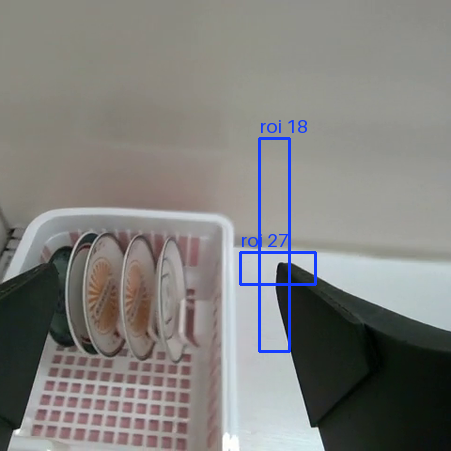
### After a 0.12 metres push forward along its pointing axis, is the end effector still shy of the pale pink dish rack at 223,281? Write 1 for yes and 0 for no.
1

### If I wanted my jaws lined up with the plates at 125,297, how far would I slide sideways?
left 0.064 metres

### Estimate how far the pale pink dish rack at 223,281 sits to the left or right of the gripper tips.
right 0.068 metres

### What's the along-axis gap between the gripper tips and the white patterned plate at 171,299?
approximately 0.186 metres

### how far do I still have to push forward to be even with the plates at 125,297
approximately 0.160 metres

